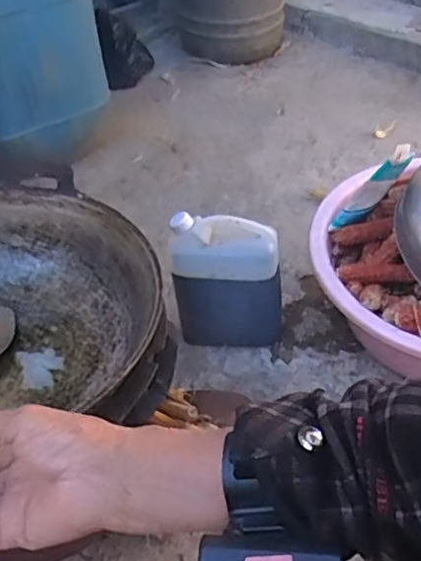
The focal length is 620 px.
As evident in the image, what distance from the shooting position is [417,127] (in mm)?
1440

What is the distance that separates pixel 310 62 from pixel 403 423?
1574mm

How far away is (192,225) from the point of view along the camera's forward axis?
878 millimetres

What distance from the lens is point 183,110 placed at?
155.3 centimetres

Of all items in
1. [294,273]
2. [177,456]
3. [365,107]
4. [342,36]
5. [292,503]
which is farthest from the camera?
[342,36]

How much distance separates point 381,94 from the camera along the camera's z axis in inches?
61.74

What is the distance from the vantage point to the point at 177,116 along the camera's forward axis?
152.7 centimetres

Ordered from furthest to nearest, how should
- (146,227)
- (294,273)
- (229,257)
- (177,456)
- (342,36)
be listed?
(342,36)
(146,227)
(294,273)
(229,257)
(177,456)

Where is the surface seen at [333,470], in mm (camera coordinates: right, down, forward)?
(61, 93, 302)

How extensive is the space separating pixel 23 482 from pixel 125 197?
978 millimetres

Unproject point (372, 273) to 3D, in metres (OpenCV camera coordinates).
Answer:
(0.235, -0.011, 0.876)

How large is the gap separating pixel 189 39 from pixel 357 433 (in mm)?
1635

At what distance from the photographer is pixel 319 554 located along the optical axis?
295 mm

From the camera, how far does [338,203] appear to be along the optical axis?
3.299ft

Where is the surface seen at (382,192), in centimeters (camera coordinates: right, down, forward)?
(27.5, -14.1, 95.3)

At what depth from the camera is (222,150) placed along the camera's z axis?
1438mm

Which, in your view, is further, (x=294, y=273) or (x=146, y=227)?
(x=146, y=227)

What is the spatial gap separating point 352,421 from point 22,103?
3.542 feet

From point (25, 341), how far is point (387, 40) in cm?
144.1

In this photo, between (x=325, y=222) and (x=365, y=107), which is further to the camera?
(x=365, y=107)

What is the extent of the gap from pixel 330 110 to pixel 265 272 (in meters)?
0.798

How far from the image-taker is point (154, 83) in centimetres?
166.5
